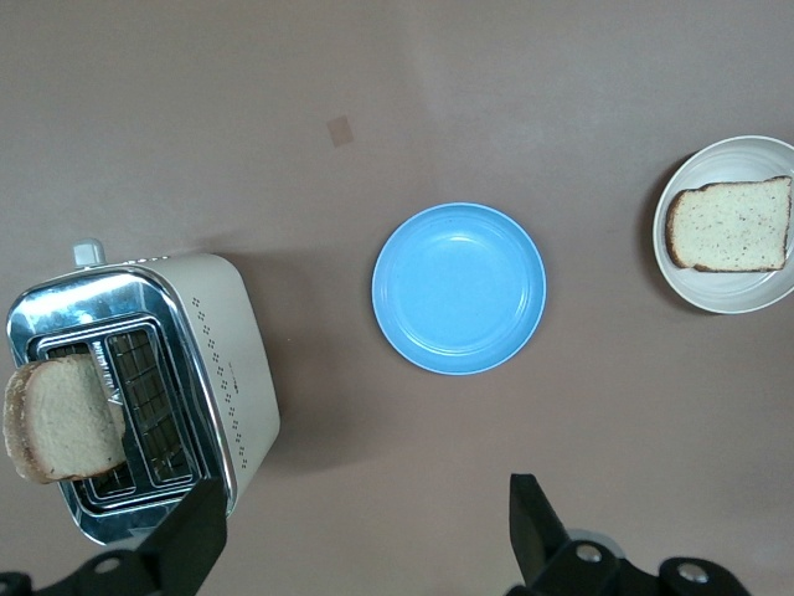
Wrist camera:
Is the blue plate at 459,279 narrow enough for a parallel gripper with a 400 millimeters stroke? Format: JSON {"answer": true}
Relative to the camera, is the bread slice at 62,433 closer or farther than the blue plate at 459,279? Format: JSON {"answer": "closer"}
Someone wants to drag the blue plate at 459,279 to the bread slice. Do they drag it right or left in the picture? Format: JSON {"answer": "left"}
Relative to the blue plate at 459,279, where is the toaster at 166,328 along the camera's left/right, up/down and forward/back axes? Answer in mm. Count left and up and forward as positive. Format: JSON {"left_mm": 263, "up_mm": -48, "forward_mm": -166}
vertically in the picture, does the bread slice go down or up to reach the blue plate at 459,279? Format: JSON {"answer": "up"}
